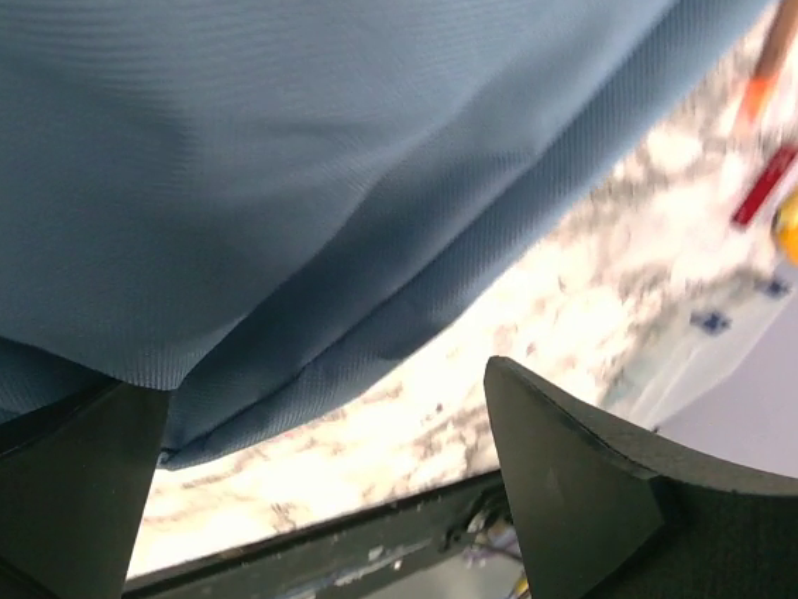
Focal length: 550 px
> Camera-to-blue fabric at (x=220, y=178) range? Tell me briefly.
That's 0.095 m.
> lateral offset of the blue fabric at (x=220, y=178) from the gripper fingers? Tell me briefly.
Around 0.016 m to the left.
